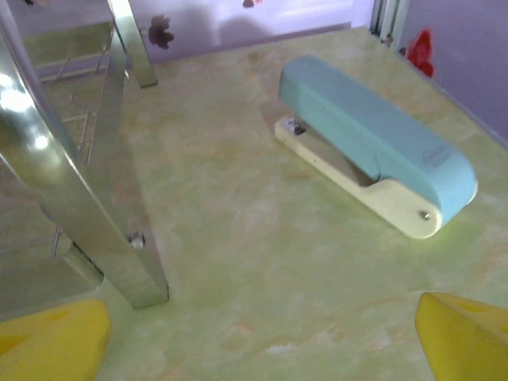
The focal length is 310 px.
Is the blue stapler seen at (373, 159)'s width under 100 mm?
Yes.

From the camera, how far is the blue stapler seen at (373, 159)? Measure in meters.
I'd estimate 0.189 m.

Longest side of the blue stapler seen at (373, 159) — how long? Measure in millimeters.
145 mm or so.

